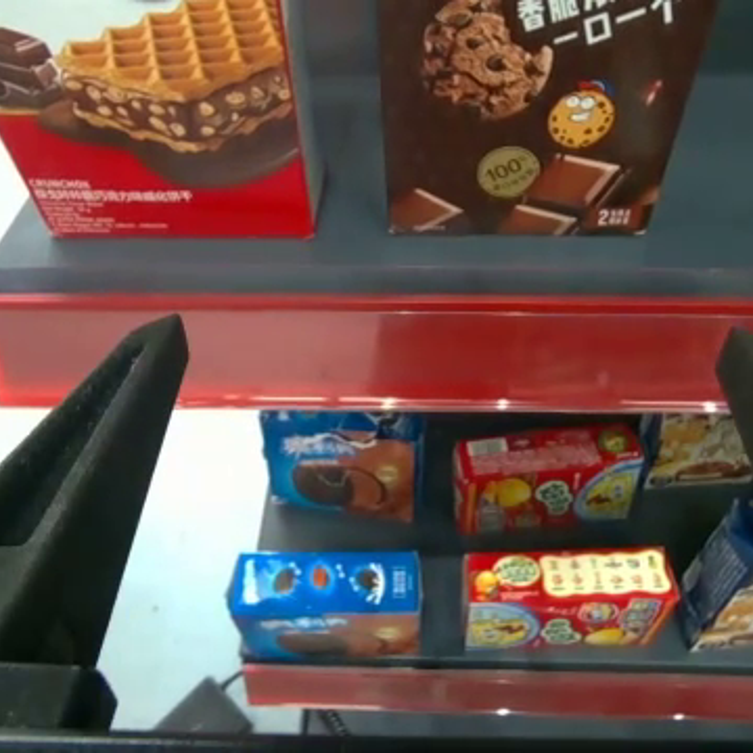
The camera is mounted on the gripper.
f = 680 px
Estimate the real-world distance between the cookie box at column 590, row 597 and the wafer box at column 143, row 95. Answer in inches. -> Approx. 16.7 in
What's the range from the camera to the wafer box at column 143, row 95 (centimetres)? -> Approx. 20.3 cm
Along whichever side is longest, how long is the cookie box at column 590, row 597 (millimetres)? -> Approx. 148 mm
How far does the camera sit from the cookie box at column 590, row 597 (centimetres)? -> Approx. 48.1 cm
